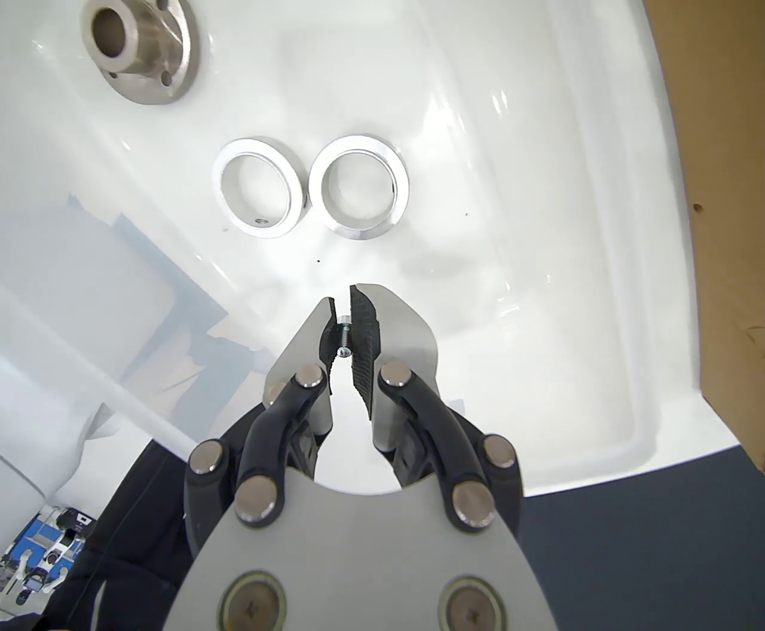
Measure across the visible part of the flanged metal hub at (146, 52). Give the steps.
True span ~ 4.6 cm
Opposite edges: (88, 52), (200, 52)
Apparent span = 200 - 88 = 112 px
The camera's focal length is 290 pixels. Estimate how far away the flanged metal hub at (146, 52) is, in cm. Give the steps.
Depth = focal length * true span / apparent span = 290 * 4.6 / 112 = 11.9 cm
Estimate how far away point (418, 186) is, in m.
0.147
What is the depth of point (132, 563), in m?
0.568
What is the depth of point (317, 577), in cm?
4.8
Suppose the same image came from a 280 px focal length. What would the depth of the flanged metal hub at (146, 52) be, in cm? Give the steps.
Depth = focal length * true span / apparent span = 280 * 4.6 / 112 = 11.5 cm
